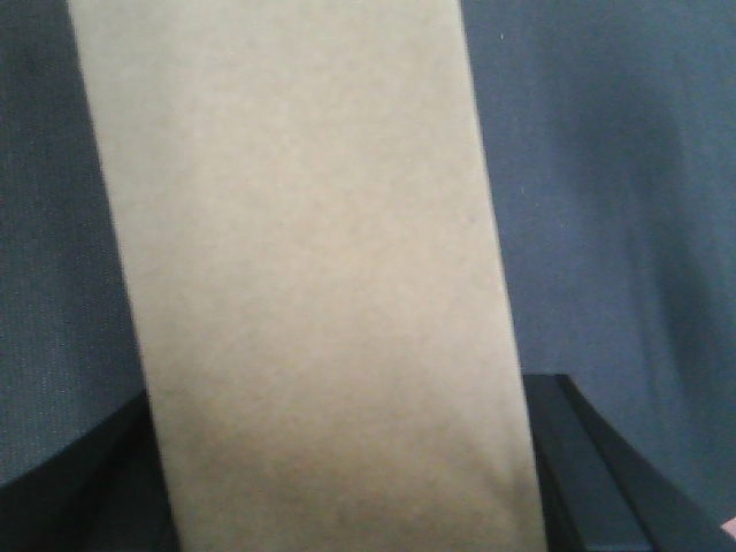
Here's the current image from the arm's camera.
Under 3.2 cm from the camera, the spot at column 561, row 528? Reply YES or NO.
NO
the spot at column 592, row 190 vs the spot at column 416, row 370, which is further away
the spot at column 592, row 190
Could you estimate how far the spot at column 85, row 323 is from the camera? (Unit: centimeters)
26.7 cm
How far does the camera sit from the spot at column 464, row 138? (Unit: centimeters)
7.9 cm
